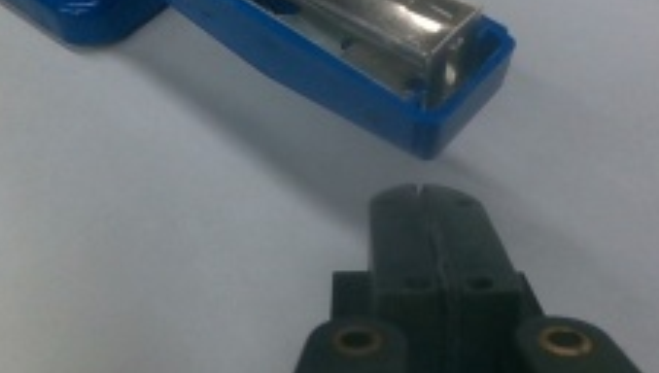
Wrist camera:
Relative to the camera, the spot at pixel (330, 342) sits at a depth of 6.9 cm.
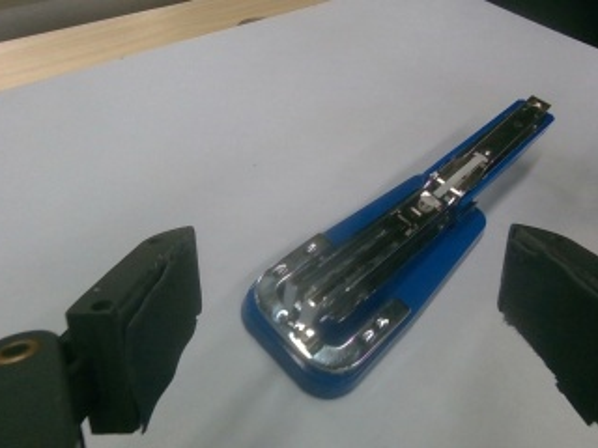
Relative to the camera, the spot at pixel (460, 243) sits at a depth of 20.0 cm.
